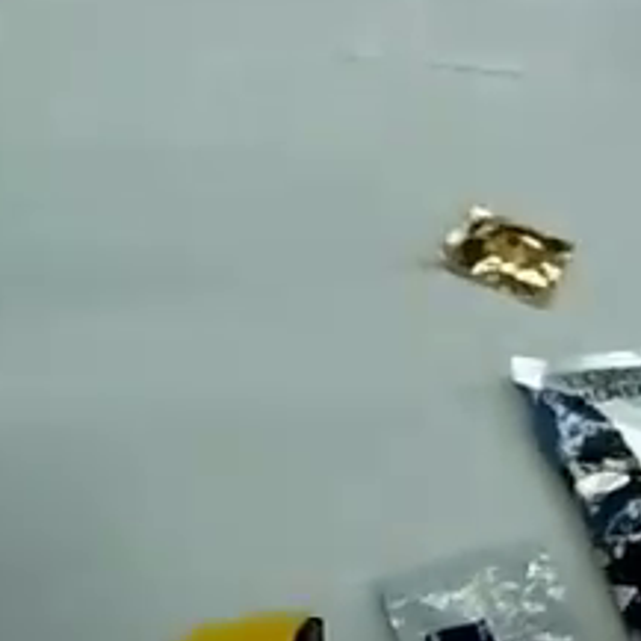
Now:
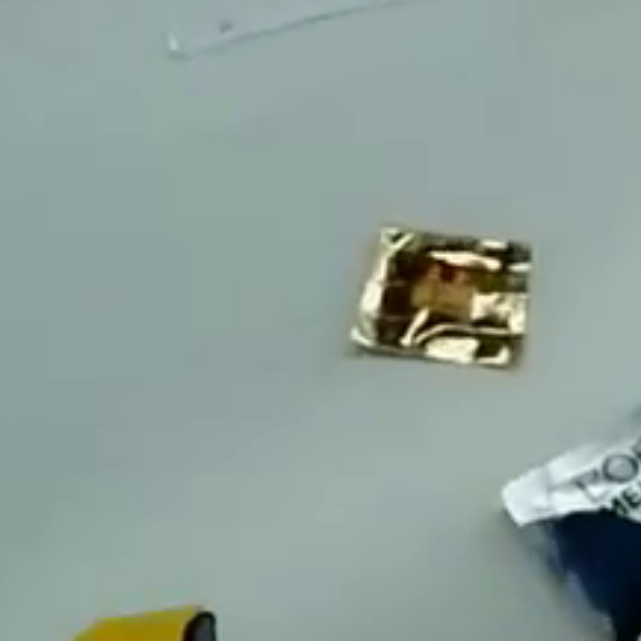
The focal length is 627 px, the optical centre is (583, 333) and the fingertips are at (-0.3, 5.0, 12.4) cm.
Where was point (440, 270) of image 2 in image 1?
[507, 238]
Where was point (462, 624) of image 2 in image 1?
[459, 434]
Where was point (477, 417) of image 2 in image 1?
[509, 326]
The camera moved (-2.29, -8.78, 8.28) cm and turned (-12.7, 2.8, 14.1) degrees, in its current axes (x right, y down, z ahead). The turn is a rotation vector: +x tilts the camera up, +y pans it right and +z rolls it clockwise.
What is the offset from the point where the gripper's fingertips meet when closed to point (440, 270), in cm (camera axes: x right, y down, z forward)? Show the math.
In image 1: (507, 238)
Lens distortion: small
With the camera's turn undone = (507, 238) rotated by (12.7, -2.8, -14.1) degrees = (430, 116)
Parallax in y = 116 - 270 = -154 px
Pixels from centre = 116 - 333 = -217 px
Depth = (focal length * move down - pixels from centre * move ahead) / parallax = (627 * (-8.78) - (-217) * 8.28) / (-154) = (-5505.06 - (-1796.76)) / (-154) = -3708.3 / (-154) = 24.1 cm
Right of the camera = (x - centre x) * depth / focal length = (440 - 583) * 24.1 / 627 = -5.5 cm
Down from the camera = (y - centre y) * depth / focal length = (270 - 333) * 24.1 / 627 = -2.4 cm
Offset = (right, down, depth) - fingertips = (-5.5, -2.4, 24.1) - (-0.3, 5.0, 12.4) = (-5.2, -7.4, 11.7) cm
Would the fingertips close on that exact spot? no
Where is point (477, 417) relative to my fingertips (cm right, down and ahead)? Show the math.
In image 1: (509, 326)
Lens distortion: small
With the camera's turn undone = (509, 326) rotated by (12.7, -2.8, -14.1) degrees = (459, 208)
Parallax in y = 208 - 417 = -209 px
Pixels from centre = 208 - 333 = -125 px
Depth = (focal length * move down - pixels from centre * move ahead) / parallax = (627 * (-8.78) - (-125) * 8.28) / (-209) = (-5505.06 - (-1035)) / (-209) = -4470.06 / (-209) = 21.4 cm
Right of the camera = (x - centre x) * depth / focal length = (477 - 583) * 21.4 / 627 = -3.6 cm
Down from the camera = (y - centre y) * depth / focal length = (417 - 333) * 21.4 / 627 = 2.9 cm
Offset = (right, down, depth) - fingertips = (-3.6, 2.9, 21.4) - (-0.3, 5.0, 12.4) = (-3.3, -2.1, 9.0) cm
Would the fingertips close on that exact spot? no
